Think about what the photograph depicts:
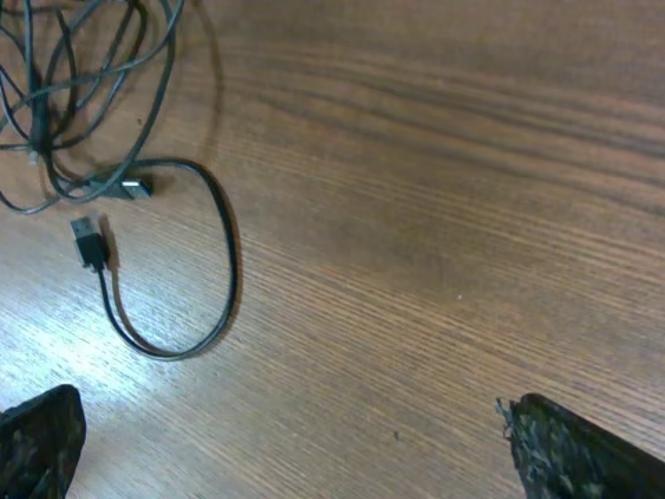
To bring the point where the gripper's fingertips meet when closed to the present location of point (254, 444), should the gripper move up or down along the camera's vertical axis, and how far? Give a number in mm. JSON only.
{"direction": "down", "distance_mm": 59}

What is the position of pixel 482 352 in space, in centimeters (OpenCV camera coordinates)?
(5.9, 4.1, 18.1)

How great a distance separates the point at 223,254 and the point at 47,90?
7.20 inches

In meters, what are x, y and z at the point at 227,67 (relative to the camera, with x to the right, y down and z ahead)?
(-0.057, -0.100, 0.242)

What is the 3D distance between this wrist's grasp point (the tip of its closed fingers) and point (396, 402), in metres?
0.11

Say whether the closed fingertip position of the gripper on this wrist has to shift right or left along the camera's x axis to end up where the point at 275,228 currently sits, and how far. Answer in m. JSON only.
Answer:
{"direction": "left", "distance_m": 0.022}

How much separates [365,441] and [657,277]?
12.7cm

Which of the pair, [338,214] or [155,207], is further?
[155,207]

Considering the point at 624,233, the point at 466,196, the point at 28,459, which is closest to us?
the point at 28,459

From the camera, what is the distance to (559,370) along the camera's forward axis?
0.17 metres

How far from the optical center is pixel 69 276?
10.70 inches

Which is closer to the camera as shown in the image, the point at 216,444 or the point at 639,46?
the point at 639,46

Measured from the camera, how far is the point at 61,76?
29.4cm

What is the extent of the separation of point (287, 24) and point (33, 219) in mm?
212

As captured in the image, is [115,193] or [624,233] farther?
[115,193]

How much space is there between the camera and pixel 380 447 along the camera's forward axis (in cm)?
19.2

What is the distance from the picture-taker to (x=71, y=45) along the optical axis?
11.57 inches

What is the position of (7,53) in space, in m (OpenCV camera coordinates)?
(-0.246, -0.149, 0.321)

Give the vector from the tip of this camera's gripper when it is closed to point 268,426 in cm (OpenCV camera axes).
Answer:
(-2.4, 4.9, 11.7)

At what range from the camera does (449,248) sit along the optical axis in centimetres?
19.0

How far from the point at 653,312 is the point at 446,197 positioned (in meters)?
0.08

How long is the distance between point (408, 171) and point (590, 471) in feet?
0.47

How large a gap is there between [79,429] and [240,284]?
13.7cm

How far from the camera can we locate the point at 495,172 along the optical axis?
186 mm

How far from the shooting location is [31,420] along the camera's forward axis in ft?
0.24

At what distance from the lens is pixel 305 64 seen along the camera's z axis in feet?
0.74

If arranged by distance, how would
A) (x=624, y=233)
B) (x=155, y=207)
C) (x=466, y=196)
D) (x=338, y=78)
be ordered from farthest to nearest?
1. (x=155, y=207)
2. (x=338, y=78)
3. (x=466, y=196)
4. (x=624, y=233)
